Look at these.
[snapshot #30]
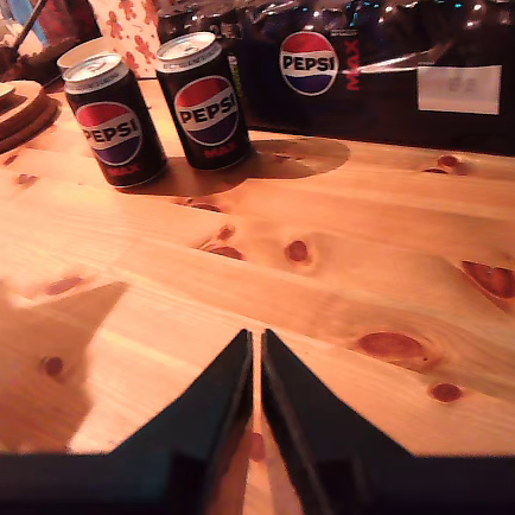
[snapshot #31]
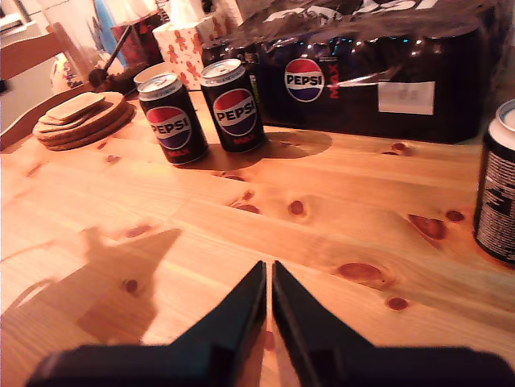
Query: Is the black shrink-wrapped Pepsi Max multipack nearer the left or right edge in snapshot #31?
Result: Right
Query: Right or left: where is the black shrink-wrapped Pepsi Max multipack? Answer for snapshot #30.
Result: Right
